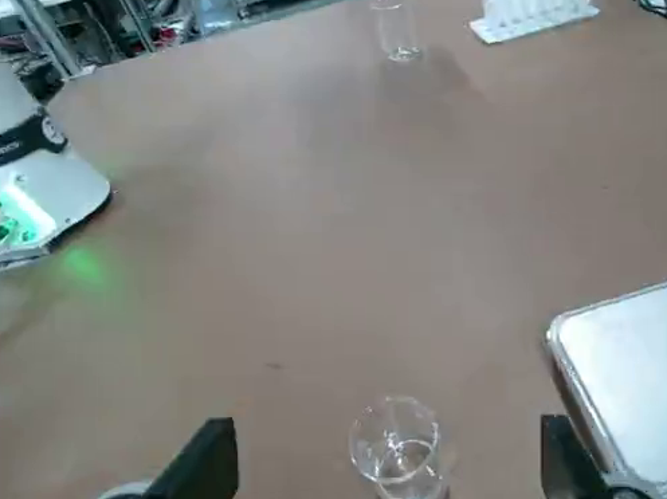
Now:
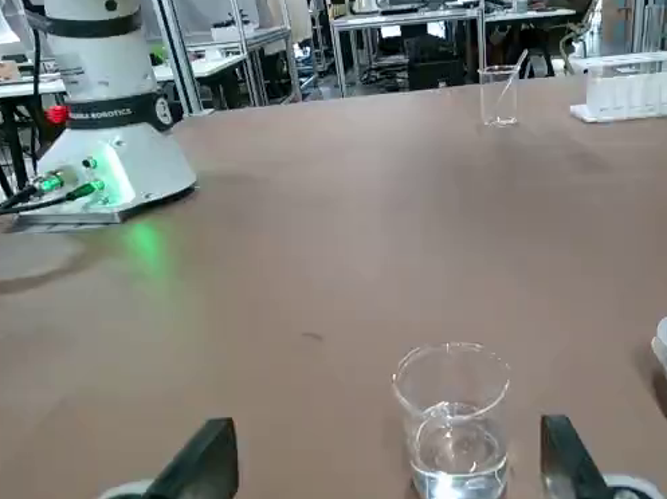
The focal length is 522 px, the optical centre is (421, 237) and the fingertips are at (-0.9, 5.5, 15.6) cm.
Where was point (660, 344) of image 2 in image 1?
[553, 342]
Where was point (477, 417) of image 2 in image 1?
[420, 440]
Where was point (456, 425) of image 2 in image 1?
[406, 445]
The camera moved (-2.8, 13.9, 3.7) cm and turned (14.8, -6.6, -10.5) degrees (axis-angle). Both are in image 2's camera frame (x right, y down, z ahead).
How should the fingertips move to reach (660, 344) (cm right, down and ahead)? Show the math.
In image 1: (553, 342)
Lens distortion: small
Without the rotation = (553, 342) rotated by (-14.8, 6.6, 10.5) degrees = (598, 533)
Shift in y = 533 - 344 = 189 px
Pixels from centre = 533 - 237 = 296 px
Depth = (focal length * move down - pixels from centre * move ahead) / shift = (522 * 13.9 - 296 * 3.7) / 189 = (7255.8 - 1095.2) / 189 = 6160.6 / 189 = 32.6 cm
Right of the camera: about 15.1 cm
Down from the camera: about 6.8 cm
From the fingertips = (right, down, depth) - fingertips = (15.1, 6.8, 32.6) - (-0.9, 5.5, 15.6) = (16.0, 1.3, 17.0) cm
Between the fingers? no
